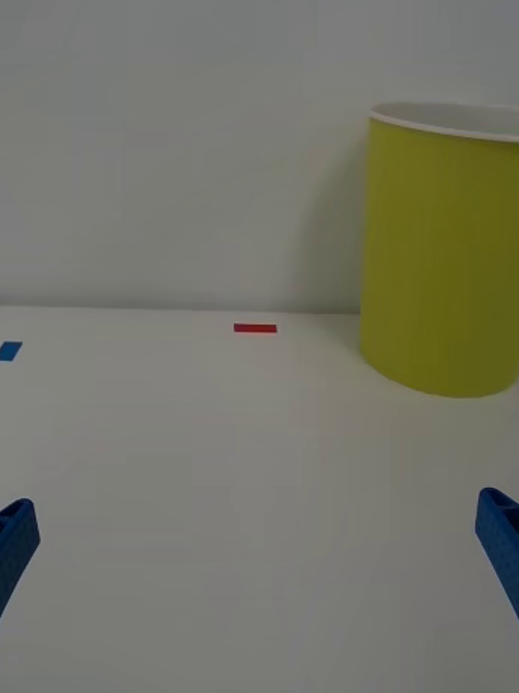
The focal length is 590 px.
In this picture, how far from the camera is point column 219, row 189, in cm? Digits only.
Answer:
60.6
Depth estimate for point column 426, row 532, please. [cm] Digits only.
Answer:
37.5
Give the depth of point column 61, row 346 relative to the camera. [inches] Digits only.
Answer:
22.3
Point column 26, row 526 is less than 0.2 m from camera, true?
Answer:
Yep
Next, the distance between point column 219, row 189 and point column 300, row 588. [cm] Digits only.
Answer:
40.8
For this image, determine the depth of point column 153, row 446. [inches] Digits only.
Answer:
17.2
